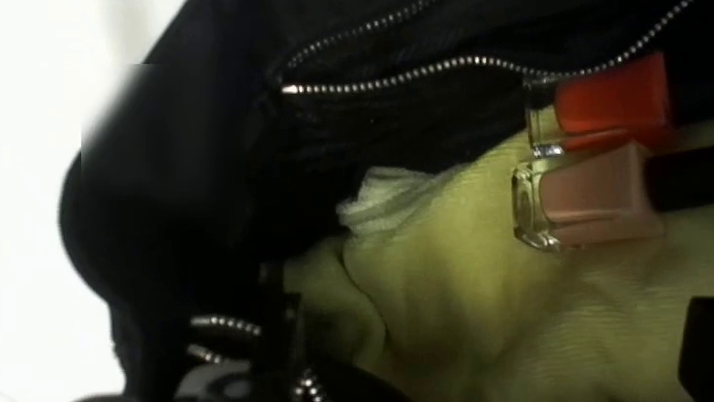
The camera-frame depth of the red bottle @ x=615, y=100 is 21 cm.
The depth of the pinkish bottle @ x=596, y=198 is 22 cm.
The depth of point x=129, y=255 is 16 cm.
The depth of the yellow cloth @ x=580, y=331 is 22 cm.
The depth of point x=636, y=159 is 22 cm.
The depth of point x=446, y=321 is 26 cm.
